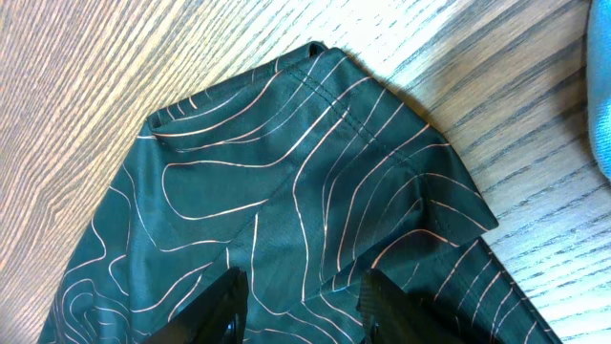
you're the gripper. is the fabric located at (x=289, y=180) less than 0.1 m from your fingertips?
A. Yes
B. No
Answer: A. Yes
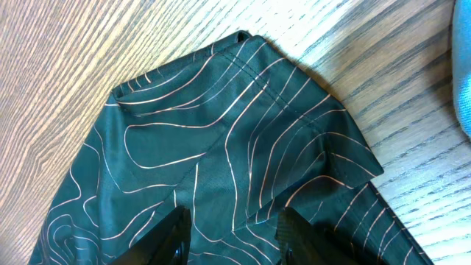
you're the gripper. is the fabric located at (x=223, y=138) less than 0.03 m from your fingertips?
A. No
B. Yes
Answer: A. No
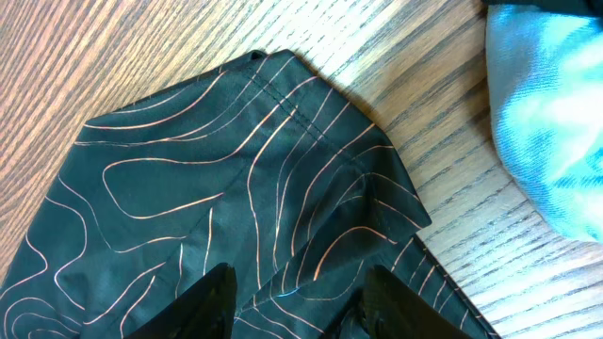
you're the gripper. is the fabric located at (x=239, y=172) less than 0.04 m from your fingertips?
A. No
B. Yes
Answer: A. No
